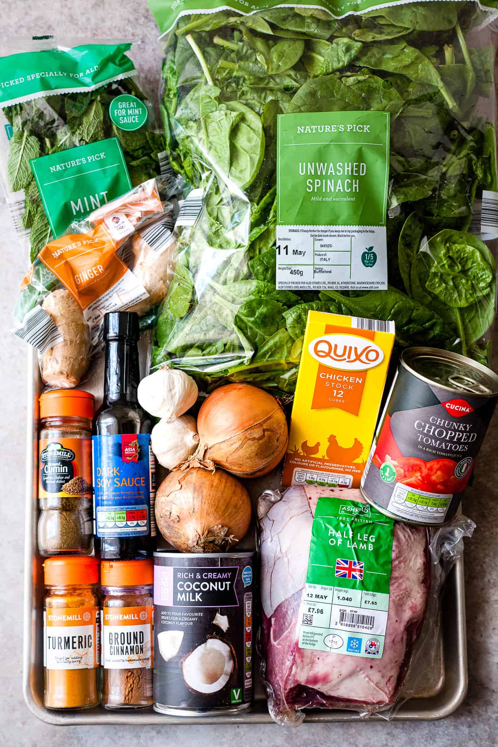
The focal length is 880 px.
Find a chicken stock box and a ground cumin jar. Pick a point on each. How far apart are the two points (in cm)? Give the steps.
Chicken stock box: at (338, 399), depth ≈ 60.5 cm
Ground cumin jar: at (65, 473), depth ≈ 61.6 cm
Offset in the image plane ≈ 19.7 cm
Depth offset = 61.6 - 60.5 = 1.1 cm
Straight-line distance = sqrt(offset in the image plane^2 + depth offset^2) = sqrt(19.7^2 + 1.1^2) = 19.7 cm
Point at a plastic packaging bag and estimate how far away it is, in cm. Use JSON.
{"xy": [291, 595], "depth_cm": 58.5}
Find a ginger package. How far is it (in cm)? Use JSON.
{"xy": [95, 281], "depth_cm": 63.9}
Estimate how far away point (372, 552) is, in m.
0.580
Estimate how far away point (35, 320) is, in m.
0.637
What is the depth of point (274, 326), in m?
0.601
